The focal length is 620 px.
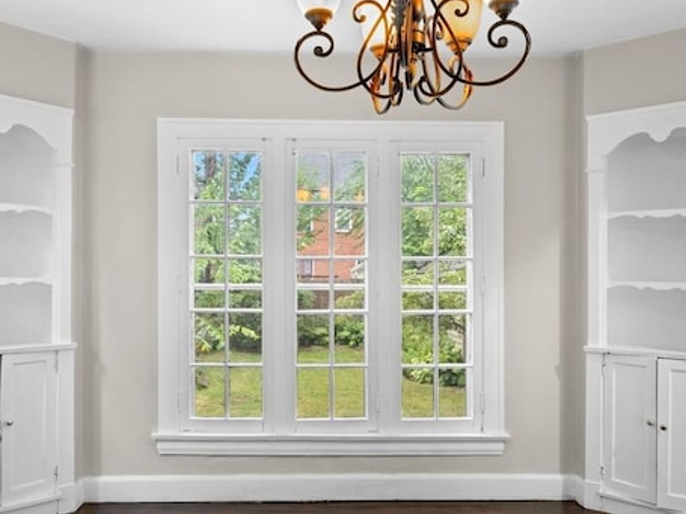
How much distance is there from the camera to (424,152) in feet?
12.4

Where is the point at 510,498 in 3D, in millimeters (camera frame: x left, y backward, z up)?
(-1003, -3727, -1451)

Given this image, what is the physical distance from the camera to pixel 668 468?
11.0 ft

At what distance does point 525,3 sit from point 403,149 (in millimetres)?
1024

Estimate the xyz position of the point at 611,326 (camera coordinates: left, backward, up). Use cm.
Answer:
(-160, -378, -42)

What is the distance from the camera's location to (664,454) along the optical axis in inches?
133

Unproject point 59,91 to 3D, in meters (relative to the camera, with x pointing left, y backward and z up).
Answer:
(1.60, -3.47, 0.93)

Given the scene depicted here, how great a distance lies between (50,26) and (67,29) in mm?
83

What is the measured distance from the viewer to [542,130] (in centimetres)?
383

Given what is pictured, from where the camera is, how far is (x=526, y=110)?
3823 millimetres

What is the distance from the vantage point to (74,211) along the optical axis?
11.6 ft

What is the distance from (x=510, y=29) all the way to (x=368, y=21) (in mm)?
1621

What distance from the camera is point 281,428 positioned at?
144 inches

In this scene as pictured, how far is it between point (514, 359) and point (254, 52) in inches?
94.9

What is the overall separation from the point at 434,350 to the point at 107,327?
1967 mm

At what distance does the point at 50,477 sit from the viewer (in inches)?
132

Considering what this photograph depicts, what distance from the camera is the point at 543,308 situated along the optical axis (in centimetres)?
381

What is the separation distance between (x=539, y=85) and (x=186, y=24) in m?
2.09
